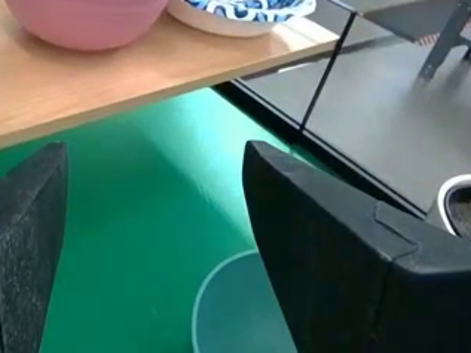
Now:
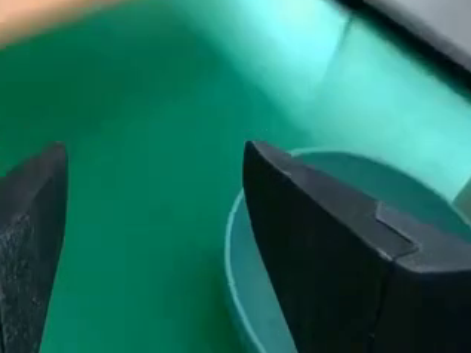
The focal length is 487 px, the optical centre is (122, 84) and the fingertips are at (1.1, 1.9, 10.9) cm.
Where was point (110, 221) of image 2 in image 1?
[85, 316]
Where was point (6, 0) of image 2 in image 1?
[23, 110]
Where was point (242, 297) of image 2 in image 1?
out of view
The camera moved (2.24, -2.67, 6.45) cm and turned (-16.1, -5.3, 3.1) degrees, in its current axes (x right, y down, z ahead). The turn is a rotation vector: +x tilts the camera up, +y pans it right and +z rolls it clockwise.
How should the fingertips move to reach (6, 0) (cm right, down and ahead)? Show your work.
Match in image 1: (23, 110)
Lens distortion: small
Corrected for the turn = (23, 110) rotated by (16.1, 5.3, -3.1) degrees = (65, -24)
Parallax in x = 65 - 6 = 59 px
Pixels from centre = 65 - 122 = -57 px
Depth = (focal length * move right - pixels from centre * move ahead) / parallax = (487 * 2.24 - (-57) * 6.45) / 59 = (1090.88 - (-367.65)) / 59 = 1458.53 / 59 = 24.7 cm
Right of the camera = (x - centre x) * depth / focal length = (6 - 122) * 24.7 / 487 = -5.9 cm
Down from the camera = (y - centre y) * depth / focal length = (0 - 84) * 24.7 / 487 = -4.3 cm
From the fingertips = (right, down, depth) - fingertips = (-5.9, -4.3, 24.7) - (1.1, 1.9, 10.9) = (-7.0, -6.2, 13.8) cm
Between the fingers? no
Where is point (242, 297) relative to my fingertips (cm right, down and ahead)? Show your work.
Match in image 1: out of view, so can't triangulate
Estimated depth ≈ 29.3 cm
Right of the camera = (x - centre x) * depth / focal length = (242 - 122) * 29.3 / 487 = 7.2 cm
Down from the camera = (y - centre y) * depth / focal length = (297 - 84) * 29.3 / 487 = 12.8 cm
From the fingertips = (right, down, depth) - fingertips = (7.2, 12.8, 29.3) - (1.1, 1.9, 10.9) = (6.1, 10.9, 18.4) cm
Between the fingers? no
